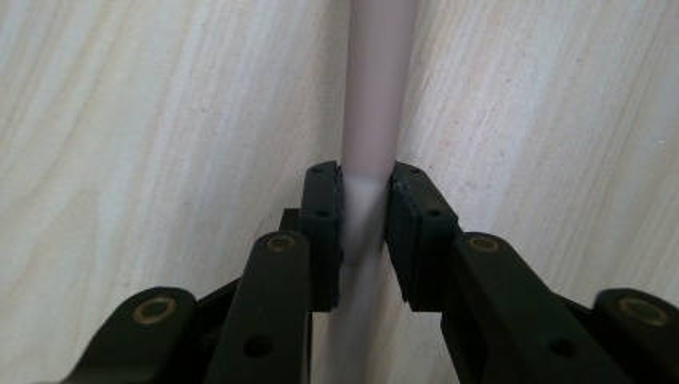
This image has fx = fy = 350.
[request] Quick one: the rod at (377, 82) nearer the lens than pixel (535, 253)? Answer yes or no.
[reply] Yes
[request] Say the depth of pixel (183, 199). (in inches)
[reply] Approximately 4.7in
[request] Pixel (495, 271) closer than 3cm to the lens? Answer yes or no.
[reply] No
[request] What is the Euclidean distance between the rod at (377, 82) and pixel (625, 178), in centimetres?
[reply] Approximately 10.2cm
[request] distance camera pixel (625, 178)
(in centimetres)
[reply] Approximately 12.1cm
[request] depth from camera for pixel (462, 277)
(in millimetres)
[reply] Approximately 69mm
